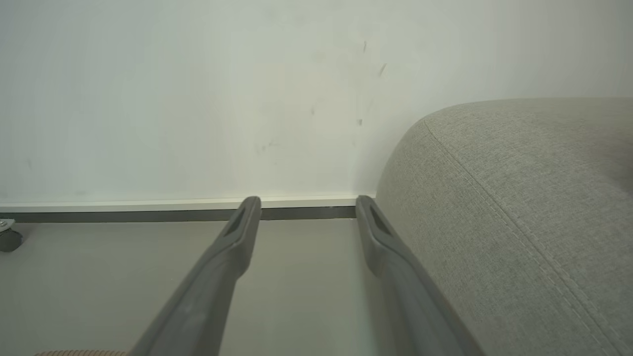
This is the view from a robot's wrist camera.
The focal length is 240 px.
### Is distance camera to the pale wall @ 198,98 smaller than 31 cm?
no

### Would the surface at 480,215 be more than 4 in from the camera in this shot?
yes

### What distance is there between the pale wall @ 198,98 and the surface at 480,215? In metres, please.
The 3D distance between the pale wall @ 198,98 and the surface at 480,215 comes to 0.470 m.

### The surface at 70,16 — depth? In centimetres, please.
The depth of the surface at 70,16 is 35.9 cm.

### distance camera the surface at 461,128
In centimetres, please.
The surface at 461,128 has a depth from the camera of 24.9 cm.

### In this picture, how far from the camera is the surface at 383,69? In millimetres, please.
The camera is separated from the surface at 383,69 by 401 mm.

